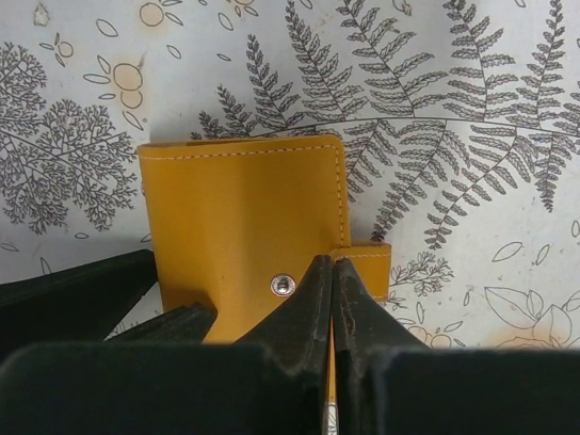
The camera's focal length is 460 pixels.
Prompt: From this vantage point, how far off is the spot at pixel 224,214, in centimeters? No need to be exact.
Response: 16 cm.

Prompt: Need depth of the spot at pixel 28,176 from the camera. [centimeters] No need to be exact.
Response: 19 cm.

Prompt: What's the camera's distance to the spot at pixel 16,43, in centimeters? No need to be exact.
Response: 18 cm.

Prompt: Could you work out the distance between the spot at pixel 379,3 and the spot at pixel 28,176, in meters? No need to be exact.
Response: 0.15 m.

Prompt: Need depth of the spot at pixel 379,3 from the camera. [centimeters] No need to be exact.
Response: 15 cm.

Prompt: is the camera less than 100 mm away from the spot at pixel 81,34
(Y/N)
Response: N.

